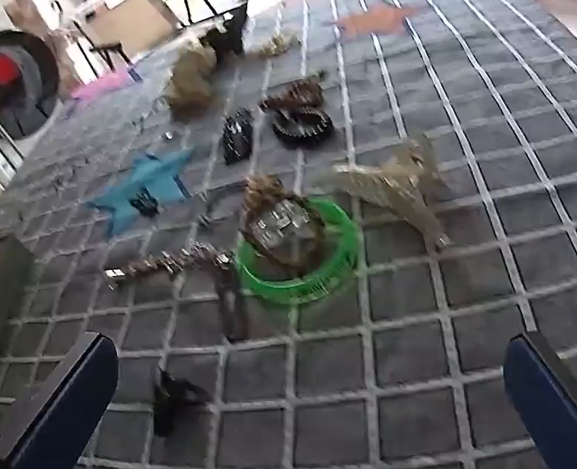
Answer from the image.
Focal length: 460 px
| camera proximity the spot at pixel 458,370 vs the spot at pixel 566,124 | The spot at pixel 458,370. |
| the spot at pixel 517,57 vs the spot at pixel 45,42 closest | The spot at pixel 517,57. |
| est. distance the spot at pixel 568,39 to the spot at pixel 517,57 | 6.7 centimeters. |
